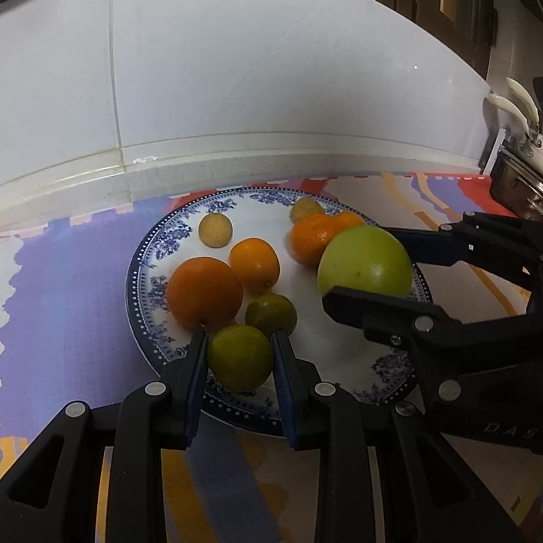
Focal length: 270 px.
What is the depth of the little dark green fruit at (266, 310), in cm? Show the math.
Actual size ≈ 2.7 cm
Edge pixels: (251, 301), (294, 328)
Size in the image = √((294 − 251)² + (328 − 301)²) = 51 px
Depth = focal length × actual size / size in the image = 270 × 2.7 / 51 = 14.3 cm
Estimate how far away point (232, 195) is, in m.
0.246
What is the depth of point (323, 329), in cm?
15.9
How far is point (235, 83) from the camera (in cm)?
20.1
